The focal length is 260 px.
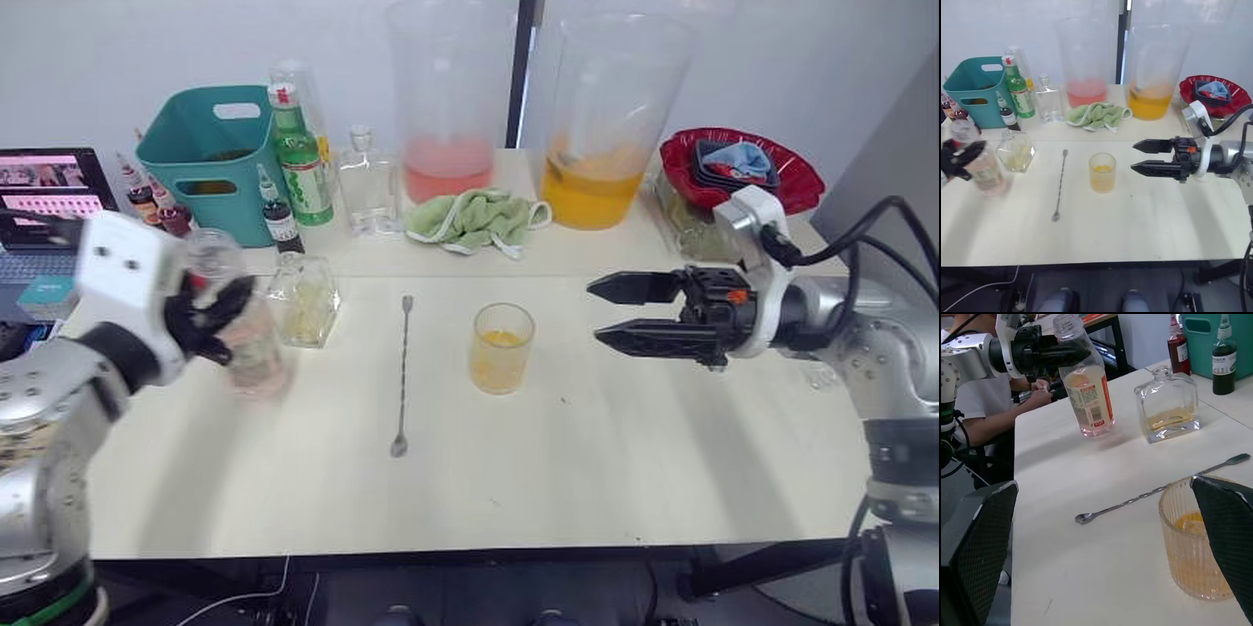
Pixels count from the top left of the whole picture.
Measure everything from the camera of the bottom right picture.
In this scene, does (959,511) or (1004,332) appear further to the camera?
(1004,332)

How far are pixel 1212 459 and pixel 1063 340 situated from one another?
0.907 feet

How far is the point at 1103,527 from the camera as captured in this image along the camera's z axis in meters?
0.323

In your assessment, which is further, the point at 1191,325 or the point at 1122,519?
the point at 1191,325

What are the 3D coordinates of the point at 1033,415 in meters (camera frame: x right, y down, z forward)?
(-0.170, -0.143, 0.662)

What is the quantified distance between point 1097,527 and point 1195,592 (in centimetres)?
13.0

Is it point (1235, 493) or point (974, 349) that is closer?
point (1235, 493)

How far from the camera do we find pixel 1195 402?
0.409m

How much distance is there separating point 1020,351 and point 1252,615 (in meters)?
0.389

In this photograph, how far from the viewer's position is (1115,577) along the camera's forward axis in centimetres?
26.8

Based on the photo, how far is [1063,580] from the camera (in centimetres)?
27.8

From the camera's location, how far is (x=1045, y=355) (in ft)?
1.203

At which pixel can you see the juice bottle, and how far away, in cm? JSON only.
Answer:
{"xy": [1087, 394], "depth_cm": 42.4}

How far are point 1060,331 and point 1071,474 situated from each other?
21.8cm

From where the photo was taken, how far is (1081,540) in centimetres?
31.6

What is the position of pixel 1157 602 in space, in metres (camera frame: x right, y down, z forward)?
(0.056, 0.124, 0.241)

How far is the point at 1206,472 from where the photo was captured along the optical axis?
355mm

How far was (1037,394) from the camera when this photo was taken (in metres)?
0.954
